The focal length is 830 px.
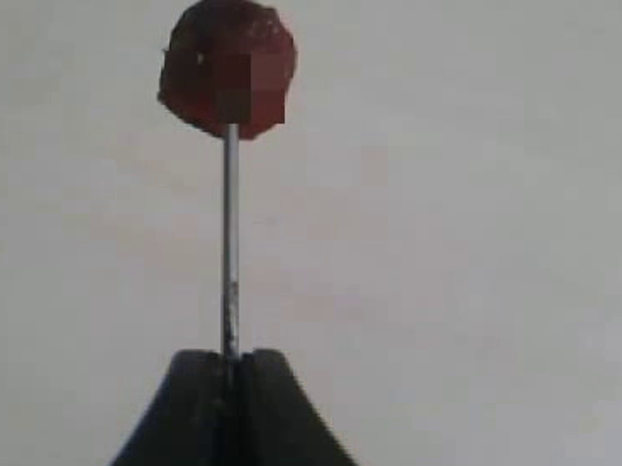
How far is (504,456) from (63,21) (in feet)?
0.847

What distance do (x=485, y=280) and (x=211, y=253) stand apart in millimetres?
117

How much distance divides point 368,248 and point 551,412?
0.098 meters

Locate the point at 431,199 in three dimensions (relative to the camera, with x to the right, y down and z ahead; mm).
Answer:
(52, -15, 369)

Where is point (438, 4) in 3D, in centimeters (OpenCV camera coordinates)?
(5.9, -10.6, 39.0)

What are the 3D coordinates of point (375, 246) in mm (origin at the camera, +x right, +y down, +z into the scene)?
(27, 6, 360)

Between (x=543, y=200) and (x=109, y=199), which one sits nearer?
(x=109, y=199)

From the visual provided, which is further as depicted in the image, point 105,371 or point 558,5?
point 558,5

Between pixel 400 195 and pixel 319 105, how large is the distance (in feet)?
0.173

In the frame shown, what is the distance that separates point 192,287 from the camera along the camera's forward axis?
1.114 ft

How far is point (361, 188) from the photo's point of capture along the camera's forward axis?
0.364 meters

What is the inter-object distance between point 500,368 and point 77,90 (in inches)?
8.35

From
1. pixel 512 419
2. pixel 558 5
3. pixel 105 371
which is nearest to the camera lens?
pixel 105 371

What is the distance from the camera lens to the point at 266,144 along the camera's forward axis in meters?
0.359

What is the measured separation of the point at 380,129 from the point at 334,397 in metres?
0.117

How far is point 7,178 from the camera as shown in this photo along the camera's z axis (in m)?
0.333

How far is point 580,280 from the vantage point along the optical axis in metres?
0.375

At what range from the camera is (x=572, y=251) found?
37.7cm

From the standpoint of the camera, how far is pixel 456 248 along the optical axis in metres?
0.367

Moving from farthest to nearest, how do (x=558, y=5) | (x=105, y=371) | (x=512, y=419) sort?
(x=558, y=5), (x=512, y=419), (x=105, y=371)

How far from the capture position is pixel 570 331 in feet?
1.211

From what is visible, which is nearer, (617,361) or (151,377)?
(151,377)

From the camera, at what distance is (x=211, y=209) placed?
348mm
